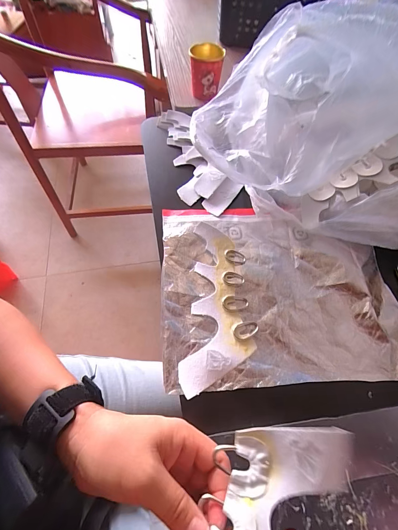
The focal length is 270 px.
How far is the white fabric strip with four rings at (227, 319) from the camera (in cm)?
33.4
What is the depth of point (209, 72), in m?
0.481
